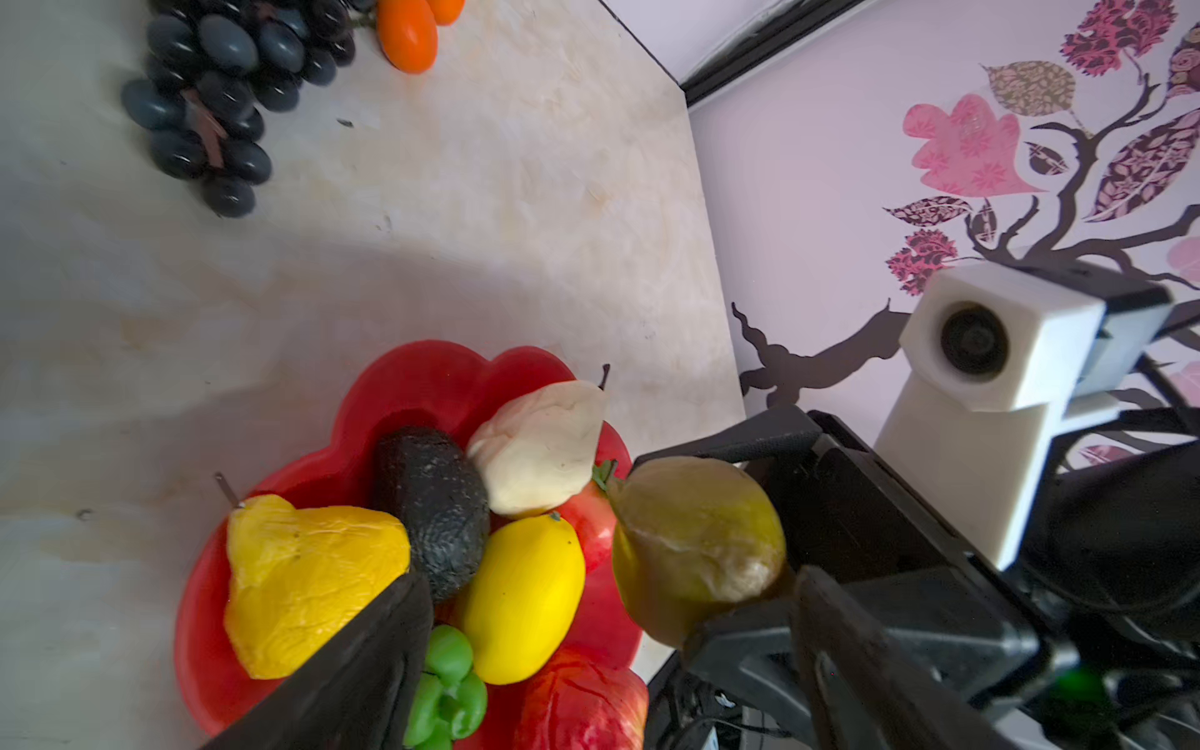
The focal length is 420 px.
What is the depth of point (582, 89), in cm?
46.0
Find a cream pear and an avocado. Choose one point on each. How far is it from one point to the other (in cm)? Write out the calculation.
Cream pear: pixel (539, 449), depth ~ 23.0 cm
Avocado: pixel (432, 500), depth ~ 19.2 cm
Gap across the image ~ 4.6 cm
Depth gap = 23.0 - 19.2 = 3.8 cm
Distance = sqrt(gap across the image**2 + depth gap**2) = sqrt(4.6**2 + 3.8**2) = 6.0 cm
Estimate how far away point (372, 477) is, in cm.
19.9
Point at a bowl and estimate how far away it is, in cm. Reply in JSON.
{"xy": [415, 377], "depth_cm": 20.9}
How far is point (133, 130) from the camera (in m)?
0.173
